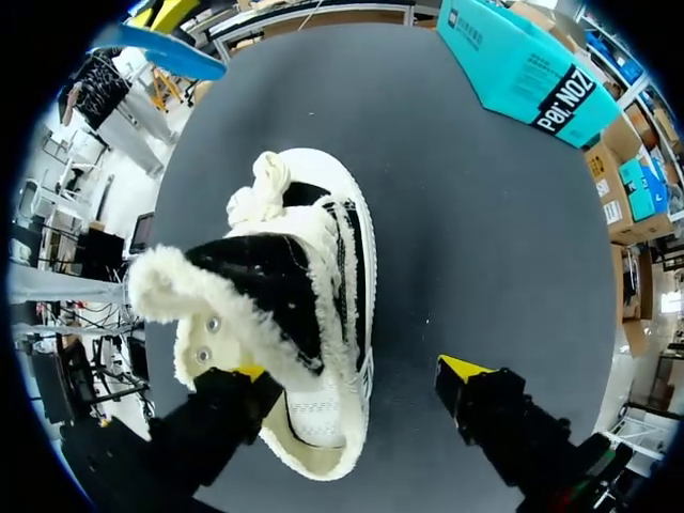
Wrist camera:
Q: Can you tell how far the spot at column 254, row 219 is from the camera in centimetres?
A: 9.8
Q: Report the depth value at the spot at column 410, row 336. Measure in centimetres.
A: 17.6
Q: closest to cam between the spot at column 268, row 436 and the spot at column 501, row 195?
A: spot at column 268, row 436
